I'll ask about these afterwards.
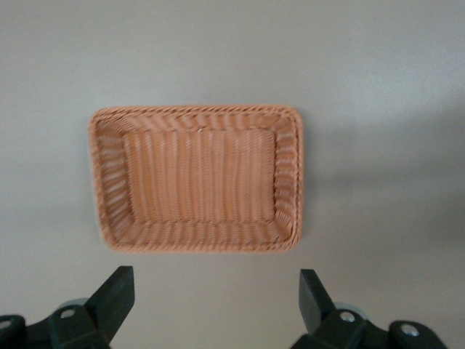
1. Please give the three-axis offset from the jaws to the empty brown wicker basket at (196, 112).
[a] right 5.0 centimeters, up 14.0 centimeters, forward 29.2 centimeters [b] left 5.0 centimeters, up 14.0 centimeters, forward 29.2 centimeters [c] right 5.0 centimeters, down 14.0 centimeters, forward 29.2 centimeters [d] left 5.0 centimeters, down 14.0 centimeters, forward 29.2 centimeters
[b] left 5.0 centimeters, up 14.0 centimeters, forward 29.2 centimeters
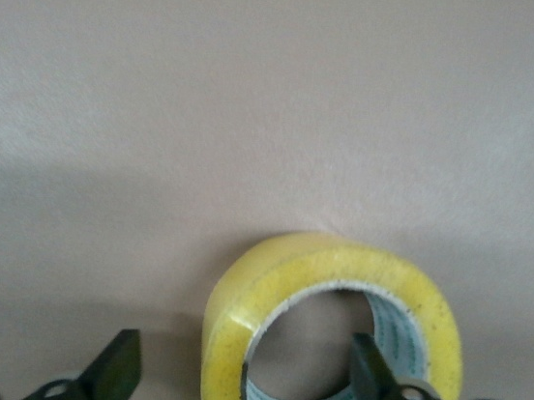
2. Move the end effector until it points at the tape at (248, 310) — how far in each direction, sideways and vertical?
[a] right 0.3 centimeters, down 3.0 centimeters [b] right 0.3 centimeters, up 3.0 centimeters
[b] right 0.3 centimeters, up 3.0 centimeters
